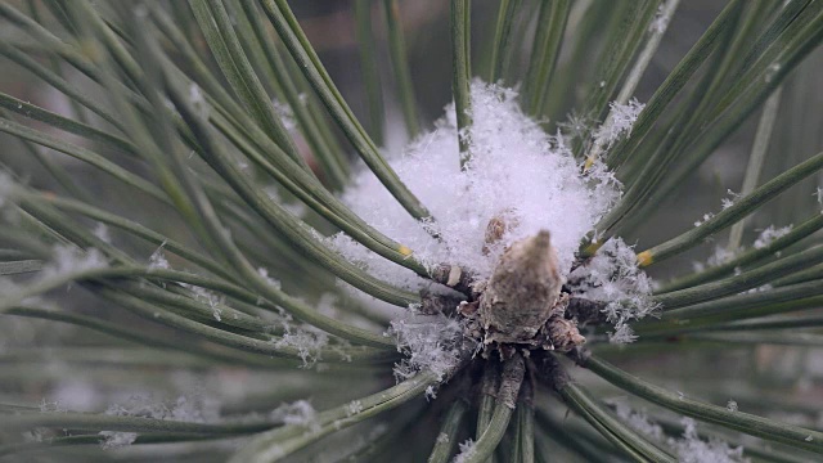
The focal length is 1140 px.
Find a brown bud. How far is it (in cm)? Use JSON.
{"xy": [521, 291], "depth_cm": 11.4}
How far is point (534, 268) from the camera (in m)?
0.11
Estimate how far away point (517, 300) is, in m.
0.12
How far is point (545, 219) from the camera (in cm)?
12.5
